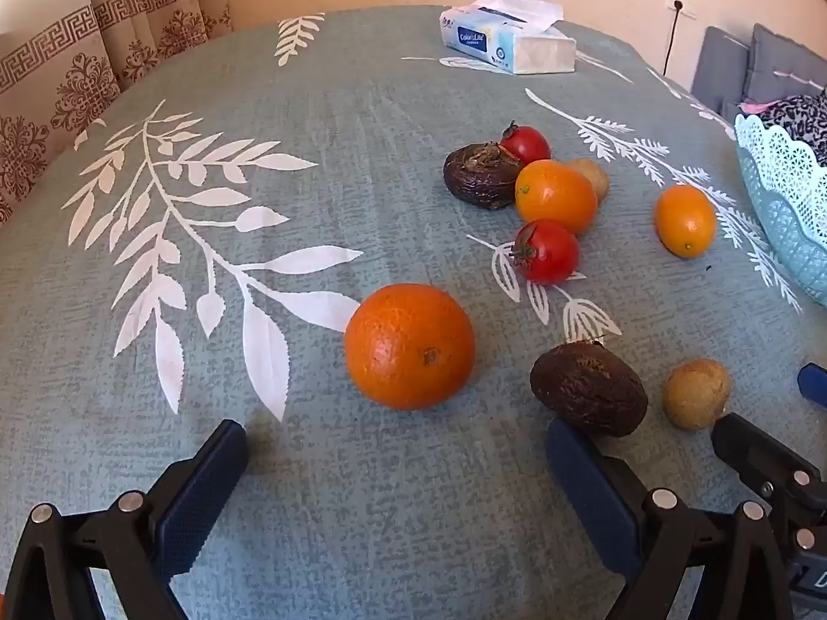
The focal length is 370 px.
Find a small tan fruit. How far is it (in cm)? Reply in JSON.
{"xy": [698, 388], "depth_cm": 9.5}
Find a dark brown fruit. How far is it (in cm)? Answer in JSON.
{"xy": [581, 380], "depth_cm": 9.4}
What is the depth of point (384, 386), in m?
0.101
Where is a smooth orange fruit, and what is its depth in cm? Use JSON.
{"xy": [410, 345], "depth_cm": 9.8}
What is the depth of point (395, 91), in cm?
25.3
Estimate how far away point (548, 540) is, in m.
0.089
